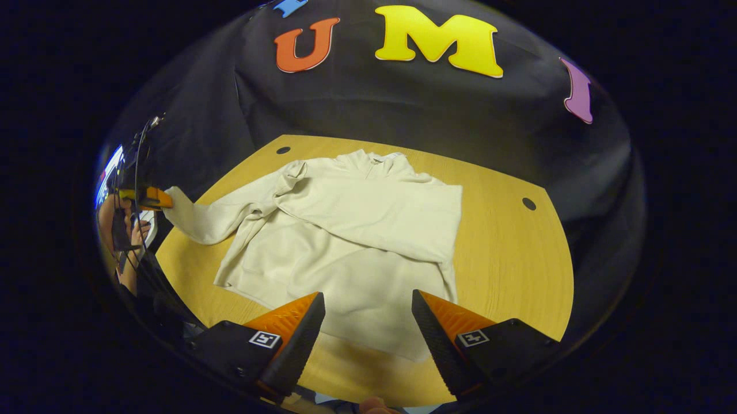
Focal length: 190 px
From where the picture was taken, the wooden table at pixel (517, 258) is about 29.7 centimetres away.
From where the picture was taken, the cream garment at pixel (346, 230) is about 33.2 centimetres away.
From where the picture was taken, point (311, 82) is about 47.4 centimetres away.
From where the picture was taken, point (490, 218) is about 38.2 centimetres away.
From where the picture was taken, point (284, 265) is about 27.3 centimetres away.
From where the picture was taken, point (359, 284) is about 25.4 centimetres away.
